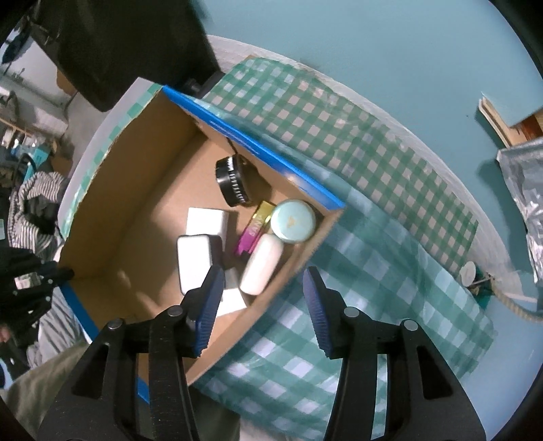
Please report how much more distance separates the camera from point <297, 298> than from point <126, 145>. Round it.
Looks like 6 cm.
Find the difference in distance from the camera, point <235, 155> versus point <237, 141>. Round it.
About 4 cm.
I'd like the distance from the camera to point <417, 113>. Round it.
Maybe 43 cm.
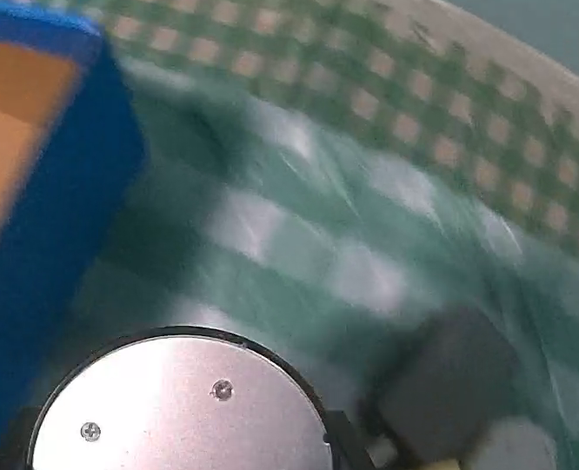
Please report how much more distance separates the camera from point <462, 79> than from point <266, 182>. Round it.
Looks like 41 cm.
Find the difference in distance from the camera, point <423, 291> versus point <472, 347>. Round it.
About 4 cm.
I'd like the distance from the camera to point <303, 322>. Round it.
Maybe 25 cm.
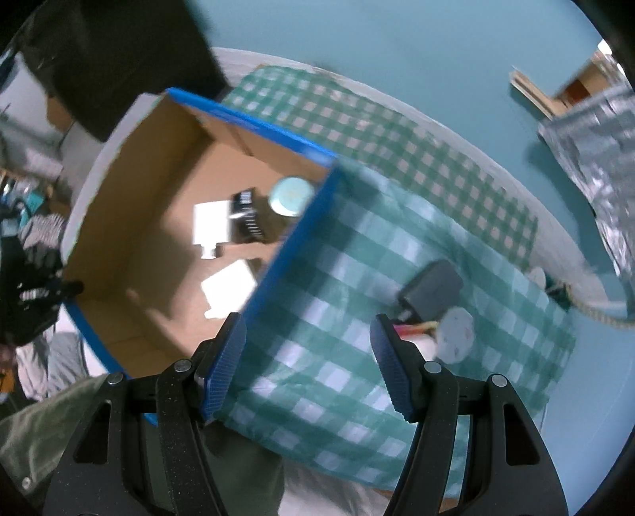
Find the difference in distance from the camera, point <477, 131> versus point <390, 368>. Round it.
About 41 cm.
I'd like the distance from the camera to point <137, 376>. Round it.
Maybe 20 cm.
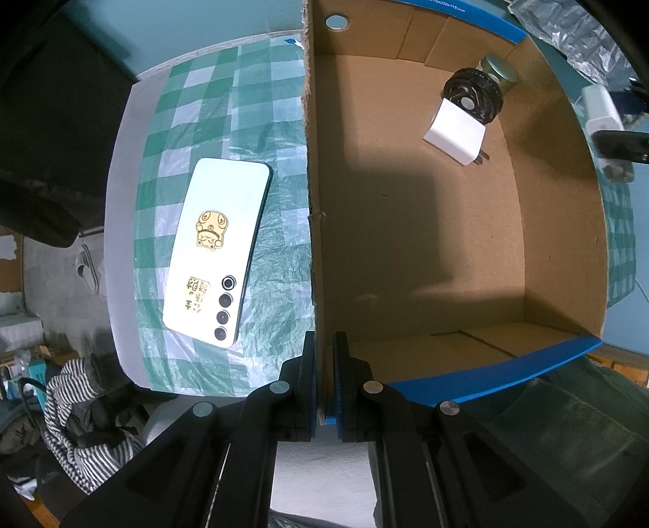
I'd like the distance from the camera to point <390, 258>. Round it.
Maybe 20 cm.
